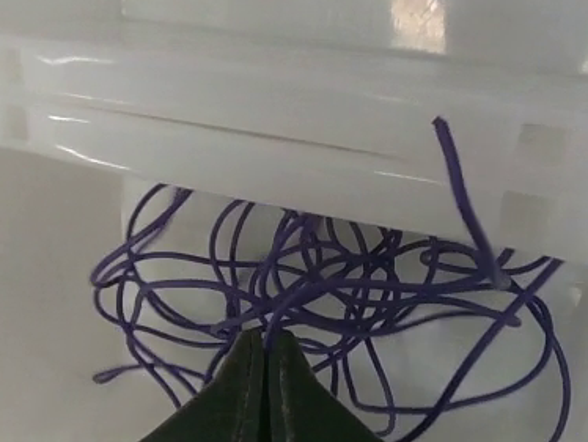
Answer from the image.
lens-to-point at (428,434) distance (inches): 7.5
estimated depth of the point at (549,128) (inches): 3.4
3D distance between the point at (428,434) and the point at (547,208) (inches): 4.8
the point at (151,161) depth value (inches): 4.1
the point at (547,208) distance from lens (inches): 3.5
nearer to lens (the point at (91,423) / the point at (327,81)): point at (327,81)
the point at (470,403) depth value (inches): 7.1
